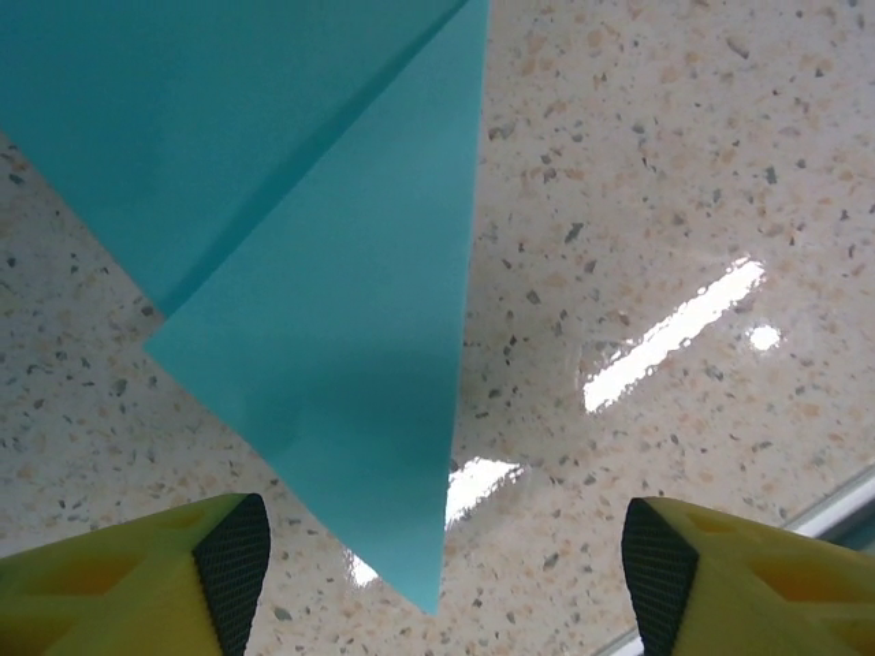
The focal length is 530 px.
the cyan paper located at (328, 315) left-right relation to gripper: left
end effector to the cyan paper axial: 1.9 in
